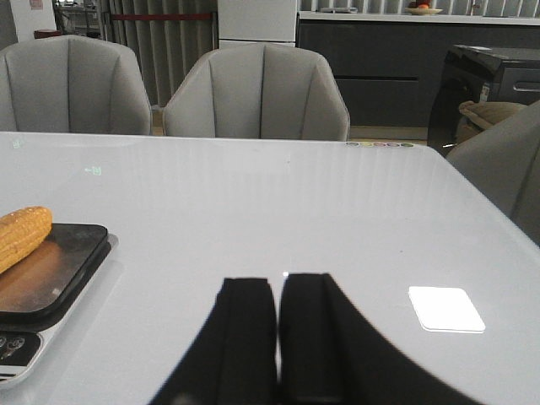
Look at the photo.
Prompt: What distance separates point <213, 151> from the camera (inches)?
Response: 31.5 inches

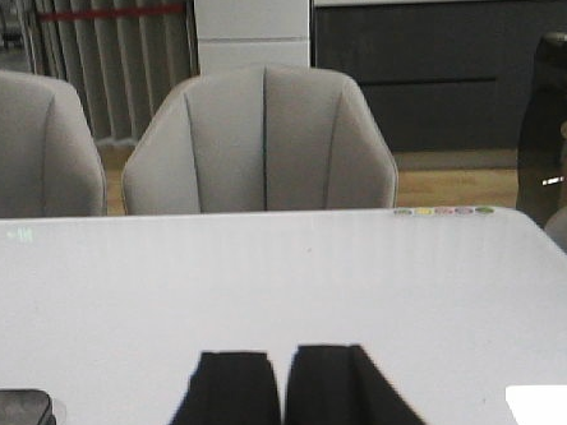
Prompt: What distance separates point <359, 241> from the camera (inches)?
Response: 31.2 inches

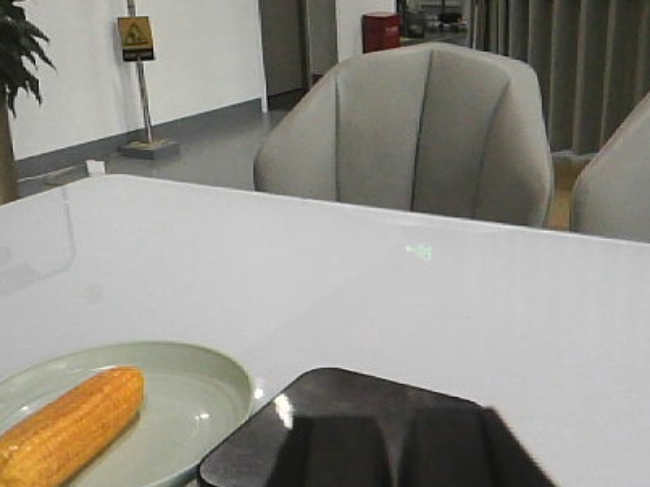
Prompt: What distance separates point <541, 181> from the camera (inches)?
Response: 43.2 inches

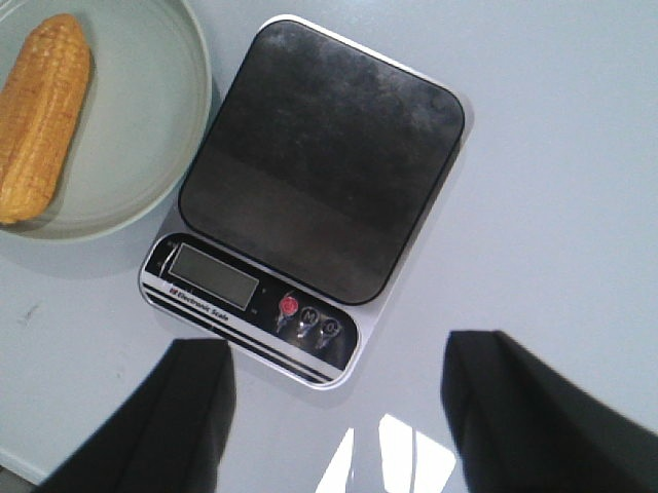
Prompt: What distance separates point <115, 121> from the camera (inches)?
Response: 13.4 inches

